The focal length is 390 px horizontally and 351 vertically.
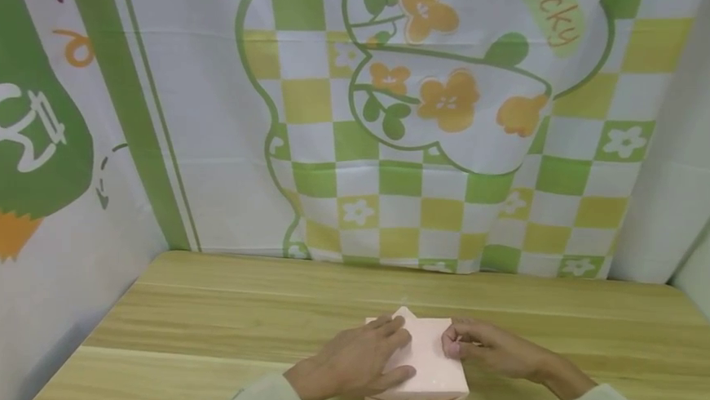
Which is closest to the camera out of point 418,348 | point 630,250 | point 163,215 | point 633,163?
point 418,348

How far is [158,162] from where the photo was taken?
707 mm

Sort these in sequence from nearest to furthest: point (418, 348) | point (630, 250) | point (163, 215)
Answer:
point (418, 348) < point (630, 250) < point (163, 215)

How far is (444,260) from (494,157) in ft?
0.803

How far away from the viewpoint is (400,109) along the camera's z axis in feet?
1.949

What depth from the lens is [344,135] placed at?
2.066 feet

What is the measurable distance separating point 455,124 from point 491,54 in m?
0.114

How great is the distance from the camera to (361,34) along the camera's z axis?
0.548m

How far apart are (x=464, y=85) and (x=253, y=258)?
0.538 m

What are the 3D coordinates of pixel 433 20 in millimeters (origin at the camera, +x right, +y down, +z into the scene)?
(102, -256, 508)

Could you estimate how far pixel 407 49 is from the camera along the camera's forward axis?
0.537 metres

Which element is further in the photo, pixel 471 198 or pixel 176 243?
pixel 176 243

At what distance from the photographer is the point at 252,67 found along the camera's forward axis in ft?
1.859

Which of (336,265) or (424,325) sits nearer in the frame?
(424,325)

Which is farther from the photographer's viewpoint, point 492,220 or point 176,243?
point 176,243

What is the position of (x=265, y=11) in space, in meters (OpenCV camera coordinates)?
(-0.118, -0.277, 0.534)

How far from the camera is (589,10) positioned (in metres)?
0.456

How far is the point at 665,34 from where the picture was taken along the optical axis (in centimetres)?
47.9

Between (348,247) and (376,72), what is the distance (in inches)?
13.67

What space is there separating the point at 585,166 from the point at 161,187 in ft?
2.372

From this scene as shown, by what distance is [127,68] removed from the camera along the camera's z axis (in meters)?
0.621

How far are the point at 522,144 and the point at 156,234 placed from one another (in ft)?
2.280

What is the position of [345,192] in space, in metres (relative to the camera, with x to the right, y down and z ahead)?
(-0.016, -0.013, 0.678)
